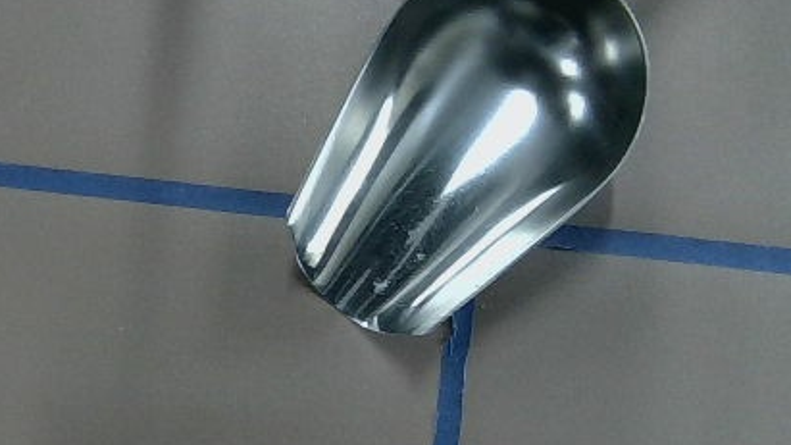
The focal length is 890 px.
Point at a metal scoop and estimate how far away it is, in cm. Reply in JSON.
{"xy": [489, 118], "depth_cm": 33.2}
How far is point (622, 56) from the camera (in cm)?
31.1
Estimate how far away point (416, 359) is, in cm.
34.9
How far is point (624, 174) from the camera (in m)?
0.350
